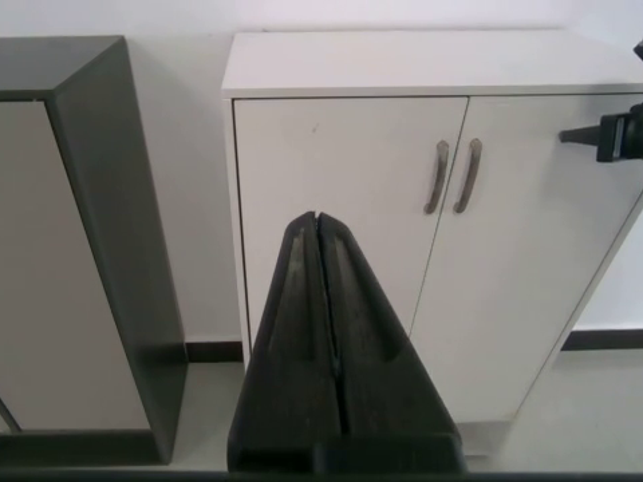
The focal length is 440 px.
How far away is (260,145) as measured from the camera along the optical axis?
469 mm

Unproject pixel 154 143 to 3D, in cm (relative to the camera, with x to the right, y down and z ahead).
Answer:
(-28.2, -16.3, 73.0)

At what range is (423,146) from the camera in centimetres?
49.5

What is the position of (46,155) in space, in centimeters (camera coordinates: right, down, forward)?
(-29.1, -9.0, 44.7)

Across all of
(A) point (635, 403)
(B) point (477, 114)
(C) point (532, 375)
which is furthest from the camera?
(A) point (635, 403)

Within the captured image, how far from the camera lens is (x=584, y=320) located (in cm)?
116.1

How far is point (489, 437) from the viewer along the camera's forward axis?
36.24 inches

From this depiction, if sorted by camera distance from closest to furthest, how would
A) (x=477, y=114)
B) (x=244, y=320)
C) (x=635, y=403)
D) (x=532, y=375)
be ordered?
(x=477, y=114)
(x=244, y=320)
(x=532, y=375)
(x=635, y=403)

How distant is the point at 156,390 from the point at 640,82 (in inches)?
31.54

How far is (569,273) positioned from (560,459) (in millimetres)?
538

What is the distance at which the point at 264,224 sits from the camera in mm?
530

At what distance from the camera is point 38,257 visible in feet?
1.71

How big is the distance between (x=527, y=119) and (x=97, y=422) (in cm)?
79.0

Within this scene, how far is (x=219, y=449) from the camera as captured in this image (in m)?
0.91

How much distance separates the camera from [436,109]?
47.1 centimetres

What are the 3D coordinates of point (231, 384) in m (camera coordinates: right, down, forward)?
(-0.213, 0.332, 1.014)

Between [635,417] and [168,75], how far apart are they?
3.875 feet

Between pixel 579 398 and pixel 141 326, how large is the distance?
38.14 inches

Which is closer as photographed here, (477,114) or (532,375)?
(477,114)

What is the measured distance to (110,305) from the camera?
0.58m

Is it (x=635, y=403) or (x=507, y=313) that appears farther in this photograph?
(x=635, y=403)

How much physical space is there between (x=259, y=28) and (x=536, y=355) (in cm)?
65.3
